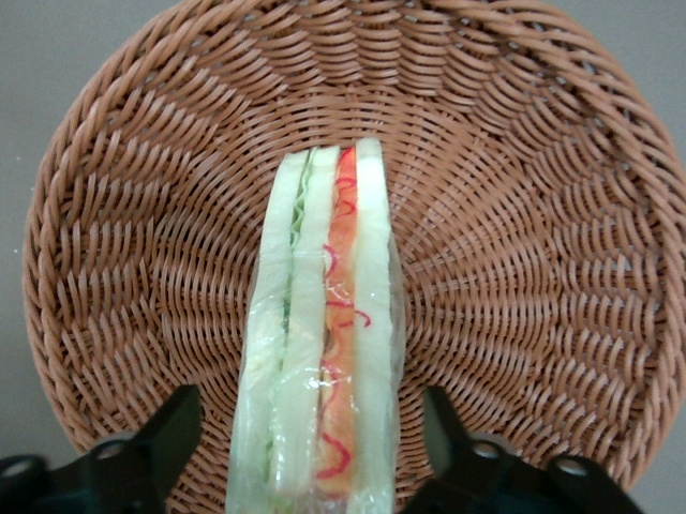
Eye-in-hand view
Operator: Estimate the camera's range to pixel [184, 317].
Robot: 9.1 in
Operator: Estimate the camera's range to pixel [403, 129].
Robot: 7.9 in
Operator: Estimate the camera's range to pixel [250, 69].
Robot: 7.2 in
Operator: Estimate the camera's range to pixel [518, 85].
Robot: 6.6 in
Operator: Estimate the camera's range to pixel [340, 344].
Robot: 5.1 in
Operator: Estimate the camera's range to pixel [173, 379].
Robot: 9.2 in
